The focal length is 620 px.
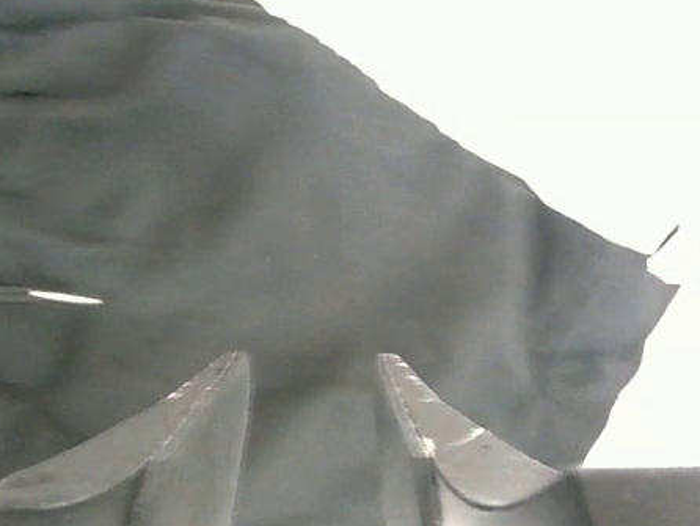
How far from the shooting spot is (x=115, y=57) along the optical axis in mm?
208

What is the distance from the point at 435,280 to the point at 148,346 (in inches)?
4.96

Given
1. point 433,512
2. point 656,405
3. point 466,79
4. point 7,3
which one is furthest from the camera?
point 656,405

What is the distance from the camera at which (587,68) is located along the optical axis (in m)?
0.388

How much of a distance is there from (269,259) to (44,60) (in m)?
0.100

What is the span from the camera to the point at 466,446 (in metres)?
0.086

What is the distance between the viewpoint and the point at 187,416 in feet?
0.319

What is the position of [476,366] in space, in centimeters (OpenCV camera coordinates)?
(6.0, 4.9, 29.1)

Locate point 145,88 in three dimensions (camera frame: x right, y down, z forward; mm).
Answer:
(-70, -60, 213)

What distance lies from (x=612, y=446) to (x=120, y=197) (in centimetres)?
42.4

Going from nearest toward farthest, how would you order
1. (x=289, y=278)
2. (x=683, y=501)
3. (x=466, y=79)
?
(x=683, y=501) < (x=289, y=278) < (x=466, y=79)

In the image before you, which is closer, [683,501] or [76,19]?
[683,501]

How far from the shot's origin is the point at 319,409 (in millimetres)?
244

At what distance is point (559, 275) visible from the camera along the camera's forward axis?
12.62 inches

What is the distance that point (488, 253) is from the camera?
289 mm

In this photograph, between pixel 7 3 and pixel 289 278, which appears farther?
pixel 289 278

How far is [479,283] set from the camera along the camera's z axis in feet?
0.939

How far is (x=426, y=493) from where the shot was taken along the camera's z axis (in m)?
0.074

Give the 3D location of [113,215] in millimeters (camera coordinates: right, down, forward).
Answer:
(-81, -16, 211)

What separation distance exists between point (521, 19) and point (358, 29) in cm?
11.7

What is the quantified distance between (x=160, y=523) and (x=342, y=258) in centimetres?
18.2

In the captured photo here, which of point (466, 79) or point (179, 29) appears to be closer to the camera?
point (179, 29)

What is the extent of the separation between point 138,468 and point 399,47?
255 millimetres
